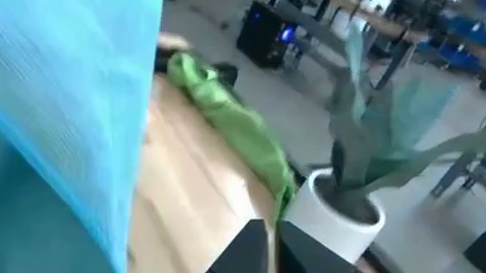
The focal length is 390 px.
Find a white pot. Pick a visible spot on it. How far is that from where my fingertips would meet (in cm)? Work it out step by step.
Where the fingertips would meet: at (280, 236), depth ≈ 10.9 cm
White pot: at (345, 236), depth ≈ 40.8 cm
Forward = object depth - fingertip depth = 40.8 - 10.9 = 29.9 cm
Right of the fingertips ≈ 9.6 cm
Down from the fingertips ≈ 5.0 cm
Distance = √(forward² + right² + down²) = √(29.9² + 9.6² + 5.0²) = 31.8 cm
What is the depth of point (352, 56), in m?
0.404
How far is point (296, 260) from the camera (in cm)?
7.9
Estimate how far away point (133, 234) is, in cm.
37.4
